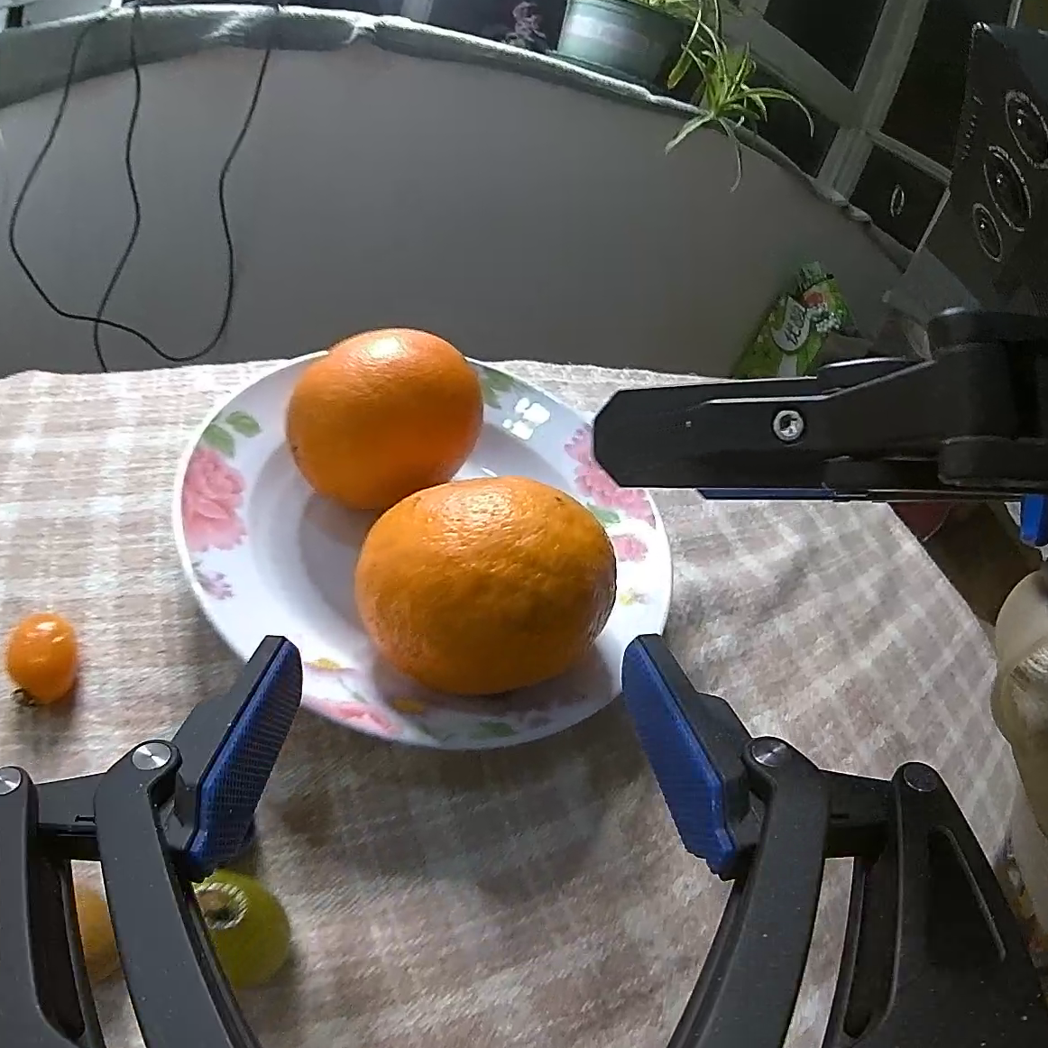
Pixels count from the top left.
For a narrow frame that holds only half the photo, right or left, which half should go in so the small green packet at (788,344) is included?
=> right
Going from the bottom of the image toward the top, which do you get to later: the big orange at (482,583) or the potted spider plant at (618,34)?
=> the potted spider plant
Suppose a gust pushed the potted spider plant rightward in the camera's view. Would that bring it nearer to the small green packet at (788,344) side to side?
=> yes
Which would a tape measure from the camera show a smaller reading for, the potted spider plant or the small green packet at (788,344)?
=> the potted spider plant
